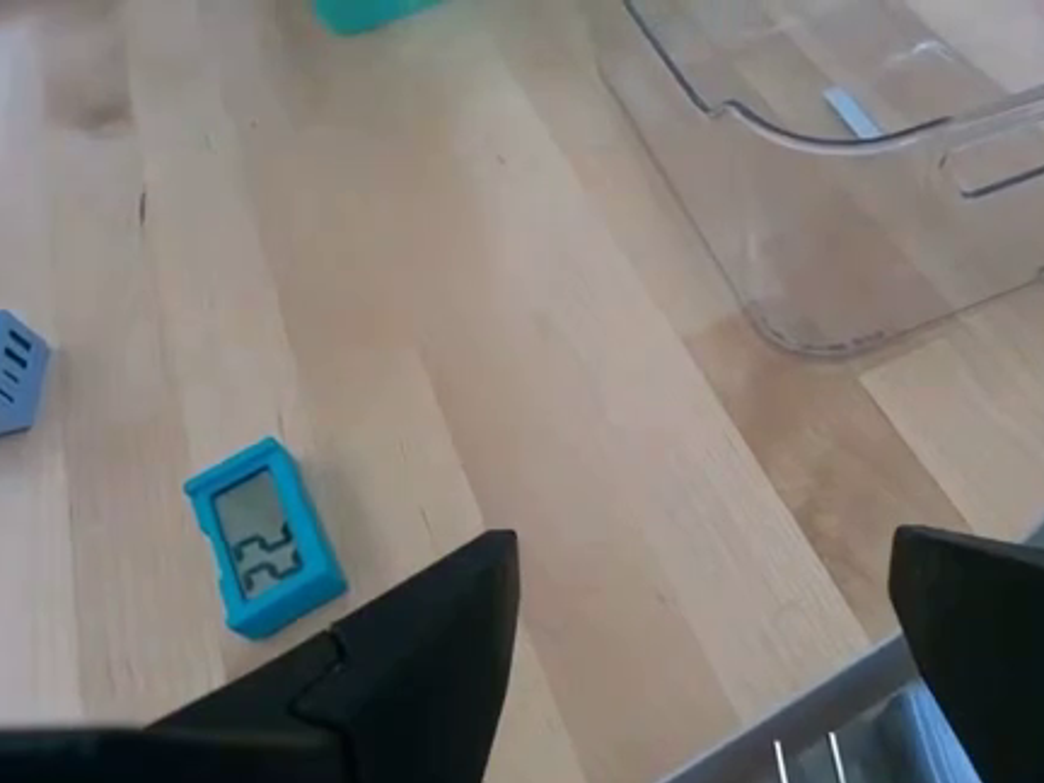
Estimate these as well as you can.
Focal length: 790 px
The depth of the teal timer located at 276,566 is 25.7 centimeters.
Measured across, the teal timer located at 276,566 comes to 3.5 centimeters.
